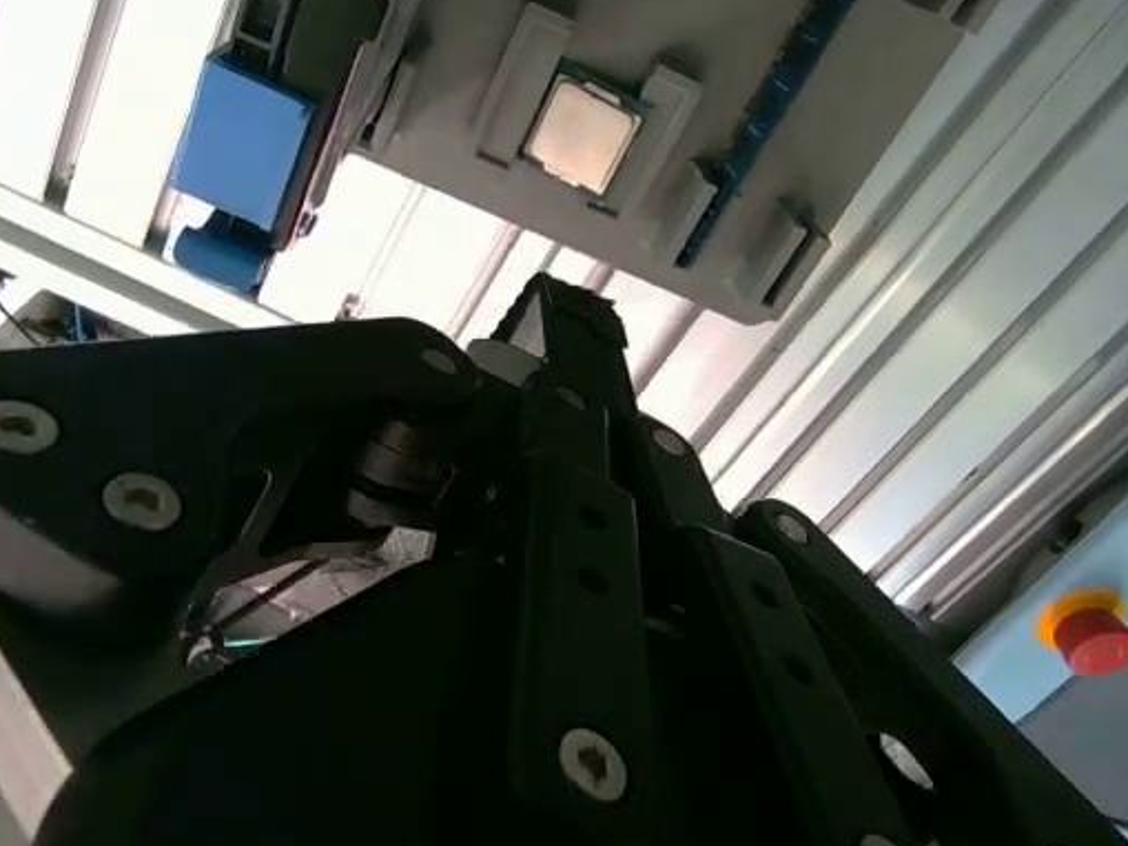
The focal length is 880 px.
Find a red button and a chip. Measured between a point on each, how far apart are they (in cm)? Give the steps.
Red button: at (1091, 638), depth ≈ 36.5 cm
Chip: at (581, 131), depth ≈ 29.9 cm
Offset across the image ≈ 29.3 cm
Depth offset = 36.5 − 29.9 = 6.6 cm
Straight-line distance = √(offset across the image² + depth offset²) = √(29.3² + 6.6²) = 30.0 cm
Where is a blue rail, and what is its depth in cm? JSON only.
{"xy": [242, 149], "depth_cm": 16.2}
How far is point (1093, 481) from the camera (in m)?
0.389
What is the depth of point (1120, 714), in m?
0.421
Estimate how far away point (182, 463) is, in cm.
7.8
